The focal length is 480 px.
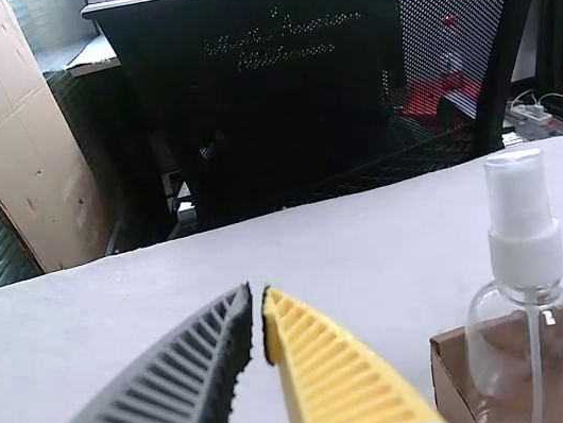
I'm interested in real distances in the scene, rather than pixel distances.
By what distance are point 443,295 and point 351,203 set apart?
0.443 ft

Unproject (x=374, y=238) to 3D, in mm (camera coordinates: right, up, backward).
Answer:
(74, -22, -381)

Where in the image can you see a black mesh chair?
[317,89]

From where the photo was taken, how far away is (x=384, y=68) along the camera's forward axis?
1.759 feet

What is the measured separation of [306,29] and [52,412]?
15.73 inches

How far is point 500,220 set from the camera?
0.519 feet

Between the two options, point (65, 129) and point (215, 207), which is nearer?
point (215, 207)

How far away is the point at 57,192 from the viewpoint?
40.22 inches

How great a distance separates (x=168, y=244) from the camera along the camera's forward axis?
429 millimetres

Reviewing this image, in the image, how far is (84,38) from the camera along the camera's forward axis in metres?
1.484

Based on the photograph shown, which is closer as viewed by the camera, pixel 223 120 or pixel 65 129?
pixel 223 120

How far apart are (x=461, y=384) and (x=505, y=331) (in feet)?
0.190

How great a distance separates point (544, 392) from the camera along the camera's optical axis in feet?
0.580

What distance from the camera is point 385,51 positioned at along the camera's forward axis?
522 millimetres

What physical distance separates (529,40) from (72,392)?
1888 millimetres

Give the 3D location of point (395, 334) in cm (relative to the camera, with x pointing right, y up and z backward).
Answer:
(7.1, -7.7, -30.0)

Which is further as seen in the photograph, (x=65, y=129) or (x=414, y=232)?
(x=65, y=129)

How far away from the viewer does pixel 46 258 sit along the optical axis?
0.913 meters
